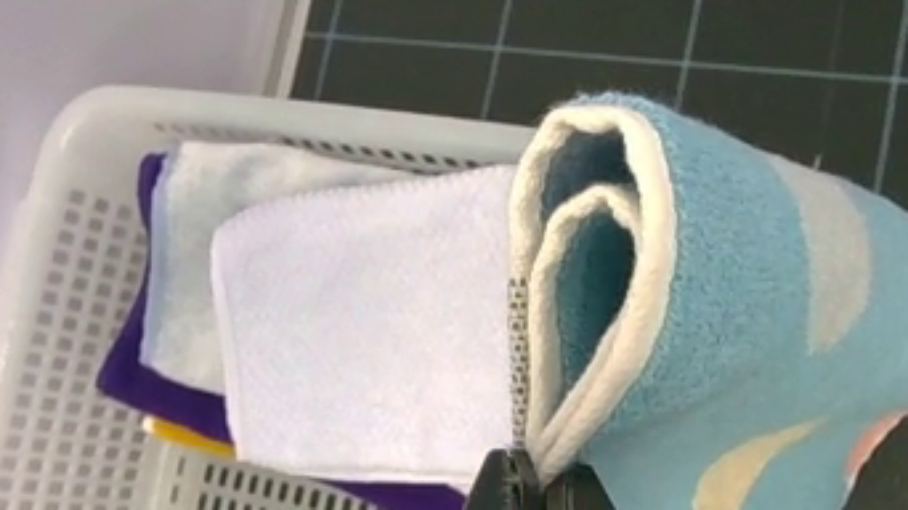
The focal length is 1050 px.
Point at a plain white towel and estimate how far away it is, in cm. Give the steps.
Location: (367, 330)
Edges: (362, 184), (362, 482)
Apparent size = 482 - 184 = 298 px
True size: about 13.0 cm
Distance = focal length * true size / apparent size = 1050 * 13.0 / 298 = 45.8 cm
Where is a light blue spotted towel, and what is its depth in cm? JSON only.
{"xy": [776, 330], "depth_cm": 14.6}
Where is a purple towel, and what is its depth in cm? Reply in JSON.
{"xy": [134, 343], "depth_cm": 51.4}
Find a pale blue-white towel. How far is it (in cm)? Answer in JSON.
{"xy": [208, 224], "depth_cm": 47.0}
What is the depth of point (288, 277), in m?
0.456
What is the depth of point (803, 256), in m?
0.144
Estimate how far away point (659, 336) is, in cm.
12.9
